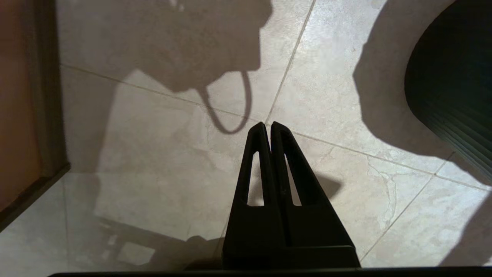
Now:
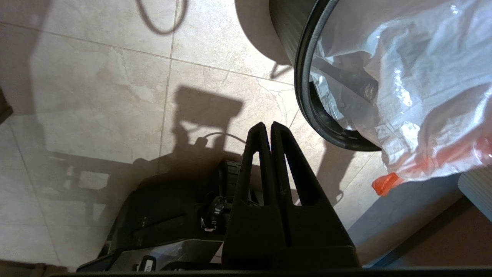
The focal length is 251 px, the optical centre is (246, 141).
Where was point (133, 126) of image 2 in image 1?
[200, 198]
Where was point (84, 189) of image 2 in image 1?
[123, 263]
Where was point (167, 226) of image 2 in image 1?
out of view
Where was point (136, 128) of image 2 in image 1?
[202, 200]
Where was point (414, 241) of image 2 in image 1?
out of view
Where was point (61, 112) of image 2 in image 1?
[121, 173]
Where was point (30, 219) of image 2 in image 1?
out of view
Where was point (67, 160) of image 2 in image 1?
[113, 227]
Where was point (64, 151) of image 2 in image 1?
[113, 217]
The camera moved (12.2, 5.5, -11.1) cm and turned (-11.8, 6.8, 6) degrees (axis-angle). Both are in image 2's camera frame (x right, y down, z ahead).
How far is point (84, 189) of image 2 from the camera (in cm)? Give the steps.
In image 1: (123, 263)
Lens distortion: small
Without the rotation = (123, 263) rotated by (11.8, -6.8, -6) degrees = (107, 223)
Shift in y = 223 − 189 = 34 px
Pixels from centre = 223 − 141 = 82 px
Depth = (focal length × move down − pixels from centre × move ahead) / shift = (251 × 5.5 − 82 × (-11.1)) / 34 = (1380.5 − (-910.2)) / 34 = 2290.7 / 34 = 67.4 cm
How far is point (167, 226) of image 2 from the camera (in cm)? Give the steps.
In image 1: out of view, so can't triangulate
Depth by eye ≈ 47.6 cm
